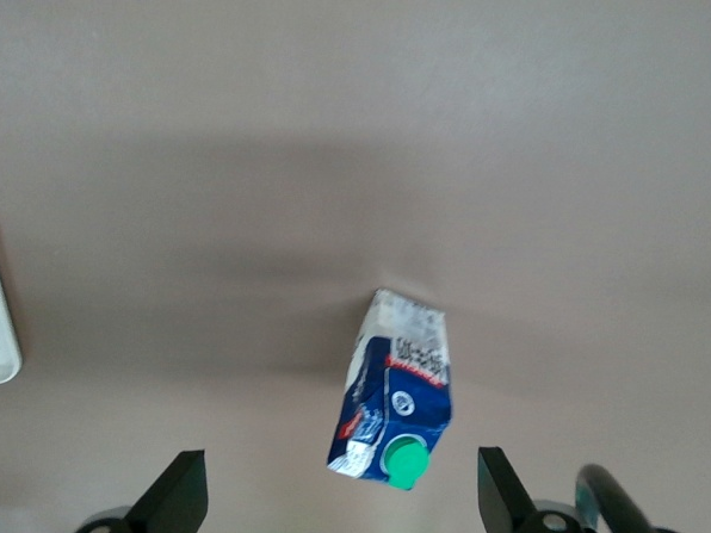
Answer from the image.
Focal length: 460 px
Query: Horizontal alignment with the milk at pixel (x=394, y=394) requires moving which way, left or right?
Result: I'd say right.
Query: What's the distance from my viewpoint to the milk at pixel (x=394, y=394)?
Result: About 12.9 in.
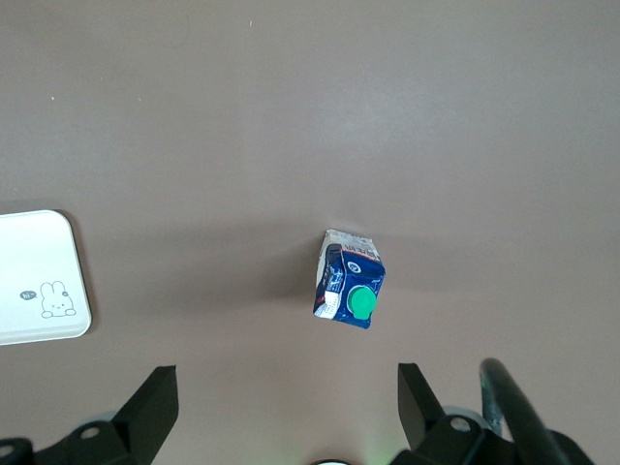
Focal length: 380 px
Query: Horizontal alignment with the milk at pixel (x=349, y=282) requires moving which way, left or right?
Result: I'd say right.
Query: What's the distance from my viewpoint to the milk at pixel (x=349, y=282)?
Result: About 16.5 in.
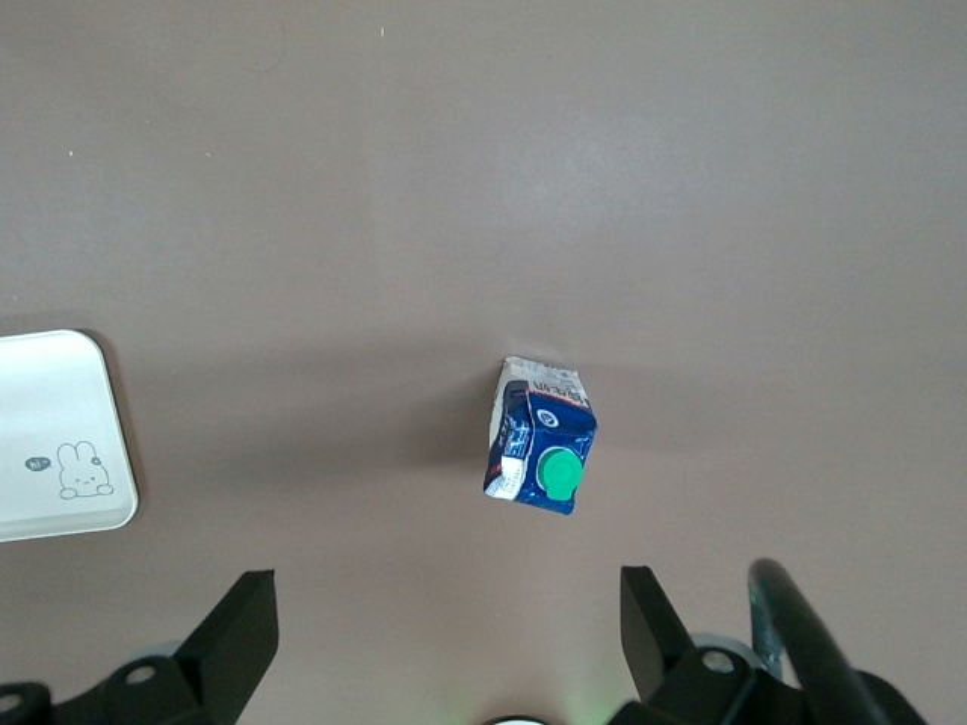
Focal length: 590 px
Query: Horizontal alignment with the milk at pixel (x=540, y=438) requires moving which way, left or right?
Result: I'd say right.
Query: What's the distance from my viewpoint to the milk at pixel (x=540, y=438)?
Result: About 16.3 in.
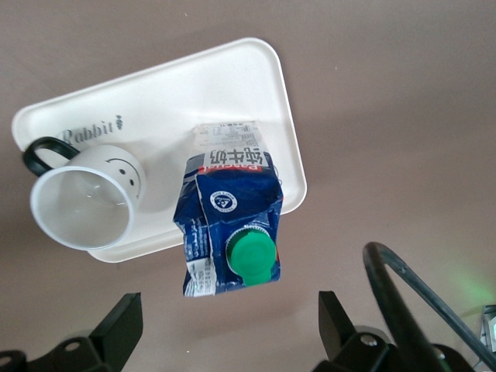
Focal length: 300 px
Query: Horizontal alignment with the green cap requires moving which way, left or right?
Result: I'd say right.
Query: What's the distance from my viewpoint to the green cap?
Result: About 7.1 in.
